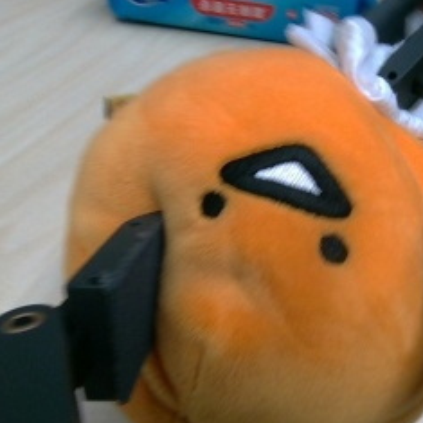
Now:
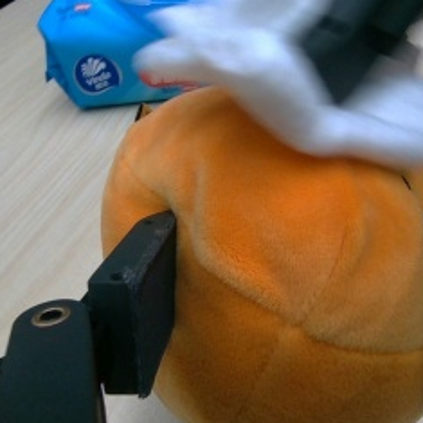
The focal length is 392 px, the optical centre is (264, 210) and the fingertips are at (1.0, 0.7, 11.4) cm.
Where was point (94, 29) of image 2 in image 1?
out of view
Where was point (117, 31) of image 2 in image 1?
out of view
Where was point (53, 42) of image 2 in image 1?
out of view
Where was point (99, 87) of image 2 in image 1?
out of view
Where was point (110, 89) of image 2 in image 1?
[157, 4]
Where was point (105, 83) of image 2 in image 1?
out of view
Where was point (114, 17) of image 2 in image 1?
out of view
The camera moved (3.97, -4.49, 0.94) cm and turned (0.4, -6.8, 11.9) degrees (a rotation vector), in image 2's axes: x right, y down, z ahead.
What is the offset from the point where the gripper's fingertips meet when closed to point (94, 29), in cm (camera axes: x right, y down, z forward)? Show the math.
Match in image 1: out of view, so can't triangulate
Depth ≈ 26.8 cm
Right of the camera = (x − centre x) × depth / focal length = (94 − 264) × 26.8 / 392 = -11.6 cm
Down from the camera = (y − centre y) × depth / focal length = (29 − 210) × 26.8 / 392 = -12.4 cm
From the fingertips = (right, down, depth) − fingertips = (-11.6, -12.4, 26.8) − (1.0, 0.7, 11.4) = (-12.6, -13.1, 15.4) cm
Would closing now pinch that exact spot? no
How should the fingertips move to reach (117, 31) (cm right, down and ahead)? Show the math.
Match in image 1: out of view, so can't triangulate
Depth ≈ 26.7 cm
Right of the camera = (x − centre x) × depth / focal length = (117 − 264) × 26.7 / 392 = -10.0 cm
Down from the camera = (y − centre y) × depth / focal length = (31 − 210) × 26.7 / 392 = -12.2 cm
From the fingertips = (right, down, depth) − fingertips = (-10.0, -12.2, 26.7) − (1.0, 0.7, 11.4) = (-11.0, -12.9, 15.3) cm
Would closing now pinch that exact spot? no
